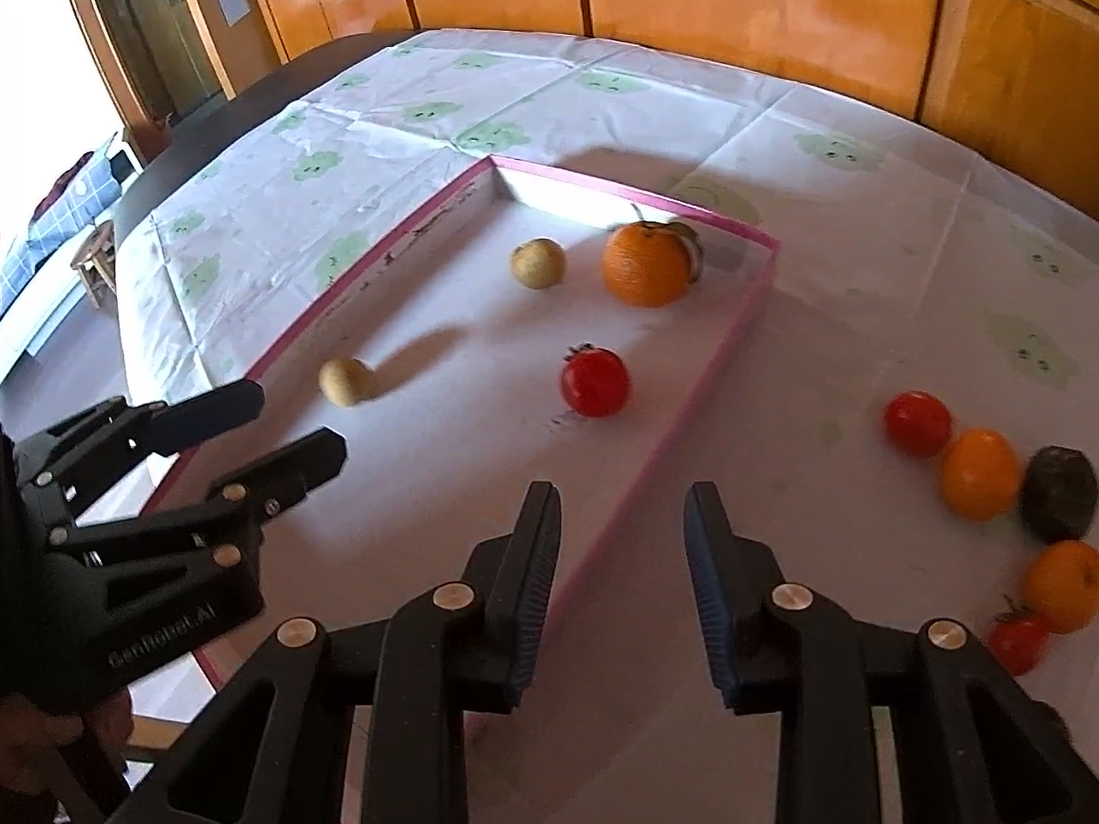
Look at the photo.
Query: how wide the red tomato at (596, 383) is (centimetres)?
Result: Around 3.0 centimetres.
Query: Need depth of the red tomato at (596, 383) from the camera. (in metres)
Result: Around 0.204 metres.
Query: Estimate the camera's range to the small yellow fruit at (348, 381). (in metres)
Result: Around 0.224 metres.
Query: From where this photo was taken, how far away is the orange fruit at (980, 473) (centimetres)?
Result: Around 17.0 centimetres.
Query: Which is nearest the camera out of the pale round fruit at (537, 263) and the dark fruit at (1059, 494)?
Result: The dark fruit.
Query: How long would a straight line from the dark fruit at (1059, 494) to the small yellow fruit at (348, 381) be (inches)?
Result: Around 12.8 inches.
